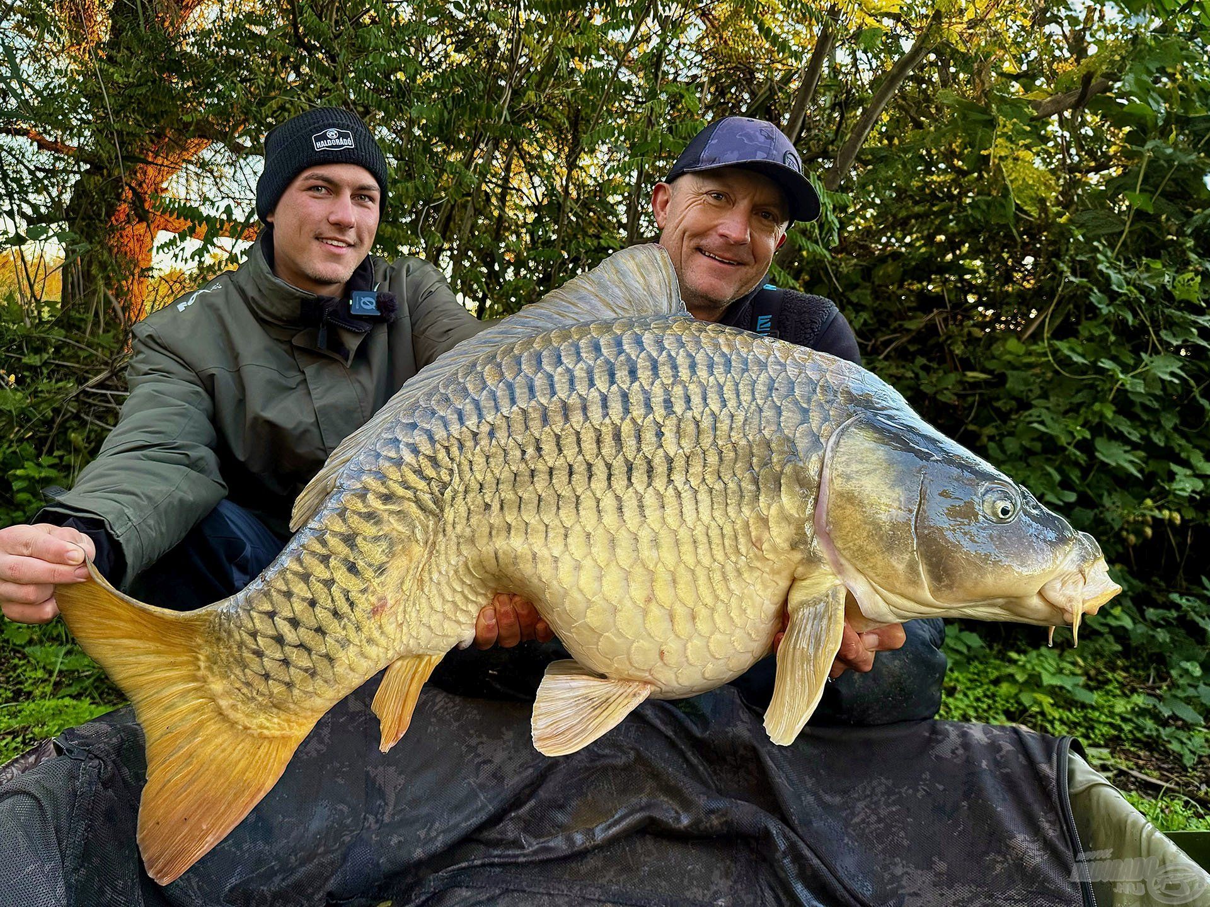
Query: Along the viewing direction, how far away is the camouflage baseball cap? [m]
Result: 1.65
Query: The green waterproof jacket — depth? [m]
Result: 1.62
